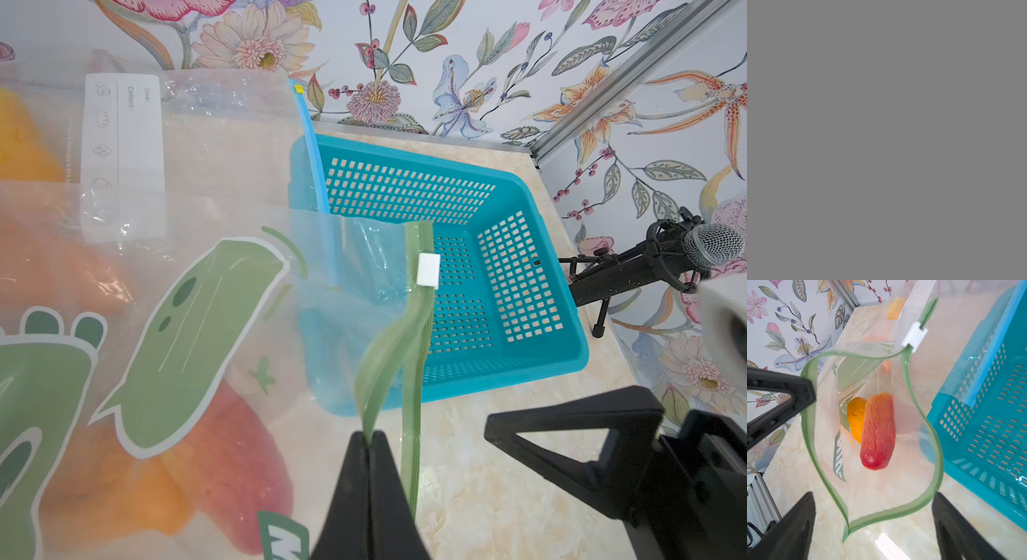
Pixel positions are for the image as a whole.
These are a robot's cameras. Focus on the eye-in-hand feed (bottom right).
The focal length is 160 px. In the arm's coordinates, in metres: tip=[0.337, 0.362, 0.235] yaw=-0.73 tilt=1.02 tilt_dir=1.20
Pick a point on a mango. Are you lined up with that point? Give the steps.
Mango: at (877, 430)
Going straight down, the gripper lands at: (941, 500)
Gap right in the image ≈ -0.050 m
Gap up in the image ≈ 0.083 m
Image right, in the arm's axes = (cos(yaw), sin(yaw)) = (cos(-0.73), sin(-0.73)) = (0.745, -0.667)
Image up, in the arm's axes = (-sin(yaw), cos(yaw)) = (0.667, 0.745)
Move = gap right × image right + gap up × image up = -0.050 × (0.745, -0.667) + 0.083 × (0.667, 0.745) = (0.018, 0.095) m
Goal = tip + move = (0.337, 0.362) + (0.018, 0.095) = (0.355, 0.457) m
Length of the move = √(0.018² + 0.095²) = 0.097 m
Lined up (within 0.02 m)? 0.097 ≥ 0.02, so no
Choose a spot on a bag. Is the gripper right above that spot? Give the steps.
Bag: at (875, 486)
Going straight down, the gripper lands at: (941, 500)
Gap right in the image ≈ -0.130 m
Gap up in the image ≈ 0.023 m
Image right, in the arm's axes = (cos(yaw), sin(yaw)) = (cos(-0.73), sin(-0.73)) = (0.745, -0.667)
Image up, in the arm's axes = (-sin(yaw), cos(yaw)) = (0.667, 0.745)
Move = gap right × image right + gap up × image up = -0.130 × (0.745, -0.667) + 0.023 × (0.667, 0.745) = (-0.082, 0.104) m
Goal = tip + move = (0.337, 0.362) + (-0.082, 0.104) = (0.255, 0.466) m
Length of the move = √((-0.082)² + 0.104²) = 0.132 m
Lined up (within 0.02 m)? 0.132 ≥ 0.02, so no
